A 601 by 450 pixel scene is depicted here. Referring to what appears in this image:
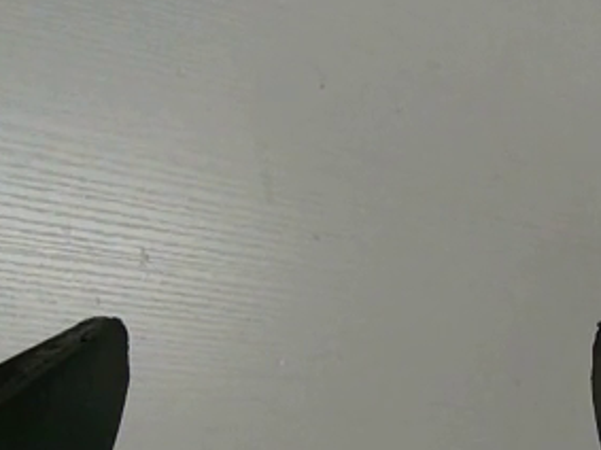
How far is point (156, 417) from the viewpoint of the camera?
336mm

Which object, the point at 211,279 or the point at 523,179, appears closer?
the point at 211,279

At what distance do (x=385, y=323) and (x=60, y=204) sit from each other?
15.4 cm

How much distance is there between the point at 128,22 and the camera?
1.188ft

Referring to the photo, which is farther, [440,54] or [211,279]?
[440,54]

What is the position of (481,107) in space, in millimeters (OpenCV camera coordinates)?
(97, -63, 441)

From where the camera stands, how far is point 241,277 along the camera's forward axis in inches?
14.28

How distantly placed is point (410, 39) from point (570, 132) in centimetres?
11.4

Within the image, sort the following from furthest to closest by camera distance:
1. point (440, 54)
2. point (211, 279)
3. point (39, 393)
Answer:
1. point (440, 54)
2. point (211, 279)
3. point (39, 393)

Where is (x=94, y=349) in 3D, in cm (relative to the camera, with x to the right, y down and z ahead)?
(-3.3, 2.0, 13.8)

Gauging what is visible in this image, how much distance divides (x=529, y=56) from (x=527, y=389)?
186mm

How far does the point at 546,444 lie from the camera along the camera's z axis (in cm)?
41.9

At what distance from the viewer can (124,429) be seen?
330 mm

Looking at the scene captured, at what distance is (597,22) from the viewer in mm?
495

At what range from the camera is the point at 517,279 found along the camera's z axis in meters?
0.43

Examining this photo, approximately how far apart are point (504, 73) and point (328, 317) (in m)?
0.18

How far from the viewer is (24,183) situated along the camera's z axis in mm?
331

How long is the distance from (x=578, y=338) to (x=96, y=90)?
277mm

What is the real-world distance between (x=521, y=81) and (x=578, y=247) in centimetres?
9.8

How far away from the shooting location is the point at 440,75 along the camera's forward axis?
0.43 metres

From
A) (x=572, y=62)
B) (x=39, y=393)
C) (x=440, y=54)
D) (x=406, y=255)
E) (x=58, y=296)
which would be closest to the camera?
(x=39, y=393)

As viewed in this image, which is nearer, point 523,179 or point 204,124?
point 204,124

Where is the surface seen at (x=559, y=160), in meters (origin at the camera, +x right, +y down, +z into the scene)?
(0.147, -0.037, 0.460)
